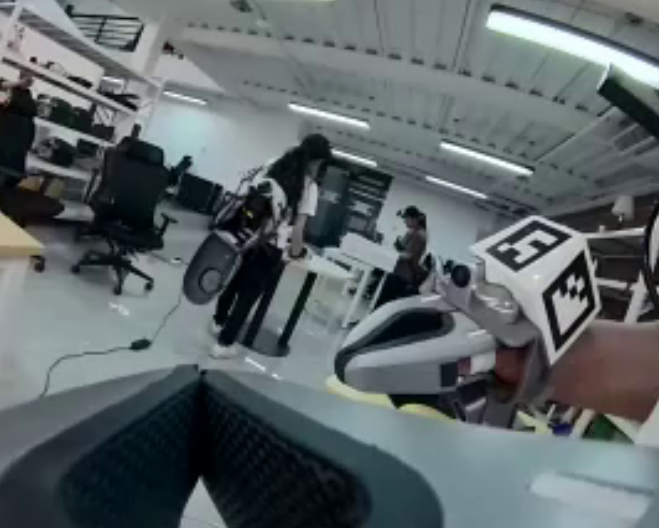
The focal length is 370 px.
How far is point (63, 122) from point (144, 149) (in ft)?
3.179

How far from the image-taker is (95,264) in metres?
2.487

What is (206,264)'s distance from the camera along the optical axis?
6.944 feet

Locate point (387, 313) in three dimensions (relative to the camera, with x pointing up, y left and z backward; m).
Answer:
(-0.039, -0.046, -0.310)

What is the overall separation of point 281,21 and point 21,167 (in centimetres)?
298.1

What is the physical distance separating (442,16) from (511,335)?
3208mm

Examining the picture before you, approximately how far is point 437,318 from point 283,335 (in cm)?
280.1

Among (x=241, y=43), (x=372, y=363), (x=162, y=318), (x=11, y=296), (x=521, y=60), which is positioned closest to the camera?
(x=372, y=363)

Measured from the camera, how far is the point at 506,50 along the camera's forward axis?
291.2 centimetres

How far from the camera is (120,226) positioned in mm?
2575

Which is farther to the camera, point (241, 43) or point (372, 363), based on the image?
point (241, 43)

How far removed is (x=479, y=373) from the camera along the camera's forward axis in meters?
0.273

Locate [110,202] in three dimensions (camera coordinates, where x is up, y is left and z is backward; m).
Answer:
(0.457, 1.705, -2.573)

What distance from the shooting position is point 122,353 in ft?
6.025

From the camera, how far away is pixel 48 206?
199.9 cm

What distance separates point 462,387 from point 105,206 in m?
2.953

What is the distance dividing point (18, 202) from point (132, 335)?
114.1 cm

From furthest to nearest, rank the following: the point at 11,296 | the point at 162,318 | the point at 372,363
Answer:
the point at 162,318, the point at 11,296, the point at 372,363

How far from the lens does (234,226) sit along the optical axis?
2149 millimetres

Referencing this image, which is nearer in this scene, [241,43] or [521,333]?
[521,333]

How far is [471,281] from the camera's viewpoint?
30.4cm

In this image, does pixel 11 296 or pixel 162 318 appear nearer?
pixel 11 296

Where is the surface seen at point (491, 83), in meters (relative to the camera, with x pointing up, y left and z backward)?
(1.707, -1.723, -3.604)
